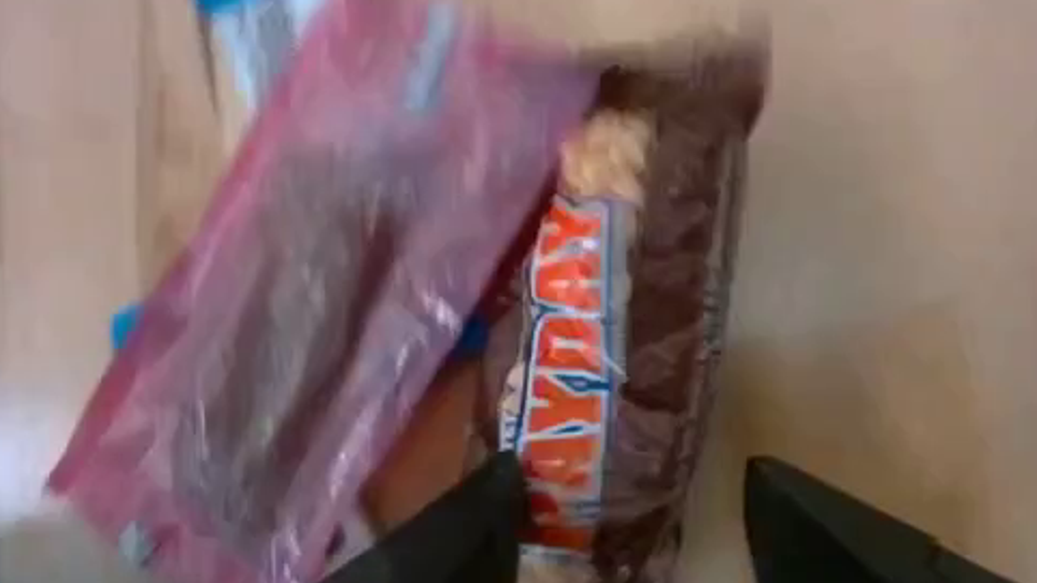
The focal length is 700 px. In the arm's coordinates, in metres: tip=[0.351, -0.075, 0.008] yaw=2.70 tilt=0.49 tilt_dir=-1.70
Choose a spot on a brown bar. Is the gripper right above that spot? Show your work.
Brown bar: pixel (618, 338)
Where the gripper would land: (636, 484)
Error right in the picture ≈ -0.001 m
Error up in the picture ≈ 0.022 m
Picture right, in the arm's axes = (cos(yaw), sin(yaw)) = (cos(2.70), sin(2.70)) = (-0.904, 0.427)
Picture up, in the arm's axes = (-sin(yaw), cos(yaw)) = (-0.427, -0.904)
Move = error right · picture right + error up · picture up = -0.001 · (-0.904, 0.427) + 0.022 · (-0.427, -0.904) = (-0.008, -0.020) m
New position = tip + move = (0.351, -0.075) + (-0.008, -0.020) = (0.343, -0.095) m
Length of the move = √((-0.008)² + (-0.020)²) = 0.022 m
Lined up (within 0.02 m)? 0.022 ≥ 0.02, so no
